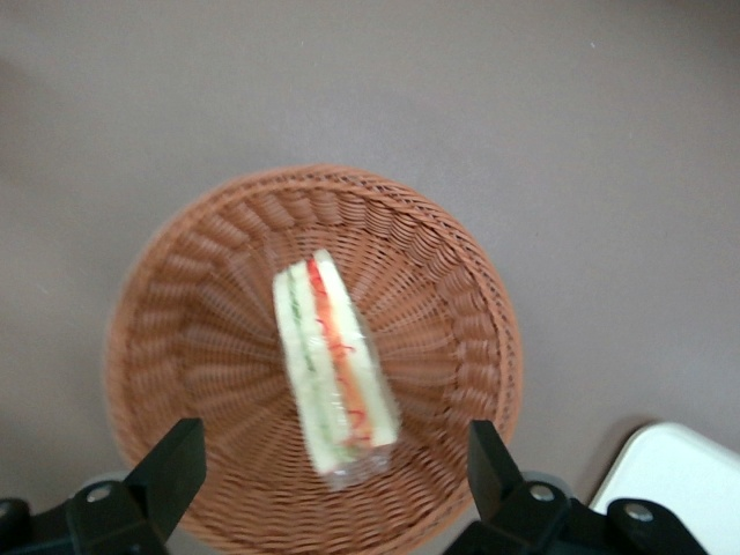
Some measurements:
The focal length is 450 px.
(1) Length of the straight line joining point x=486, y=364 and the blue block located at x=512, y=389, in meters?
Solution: Can't see any blue block.
(2) Let me know the depth of point x=424, y=251. Use meters.
Solution: 0.334
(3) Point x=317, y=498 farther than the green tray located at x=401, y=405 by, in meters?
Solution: Not in the image.
(4) In this photo, does point x=487, y=338 lie less than 0.2 m from the point the shot was taken from? Write 1 for yes and 0 for no.
Solution: 0
(5) camera to the sandwich located at x=330, y=360 distance pls
Use meters.
Solution: 0.265
(6) How far away from the viewer does the tray located at x=682, y=474 sit, in meters?
Solution: 0.383
